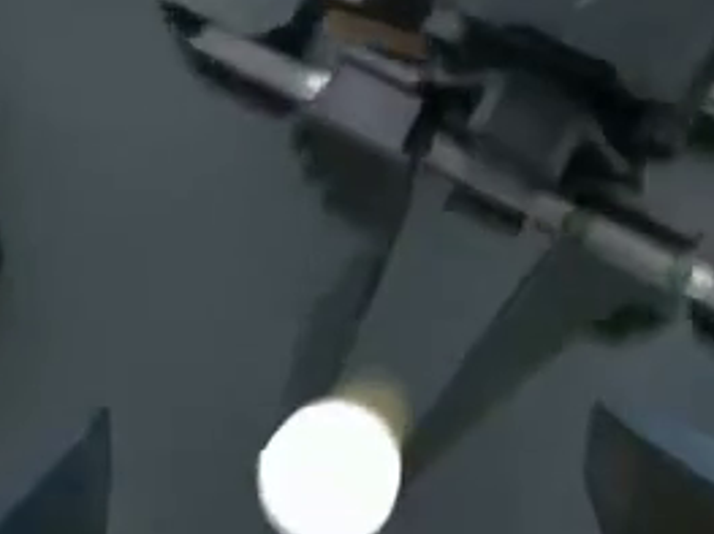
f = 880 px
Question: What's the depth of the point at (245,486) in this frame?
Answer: 0.357 m.

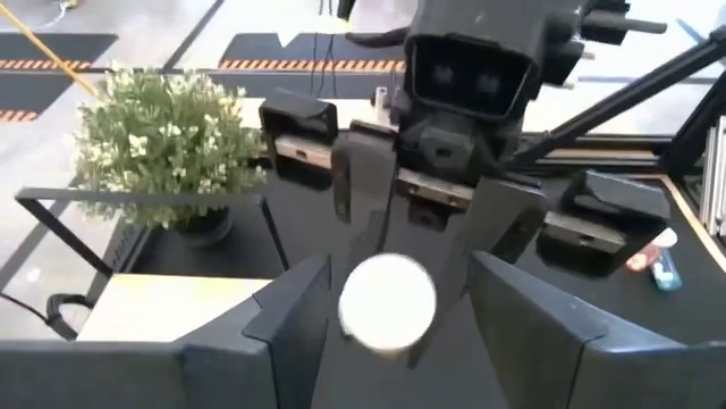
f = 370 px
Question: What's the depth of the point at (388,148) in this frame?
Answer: 0.164 m.

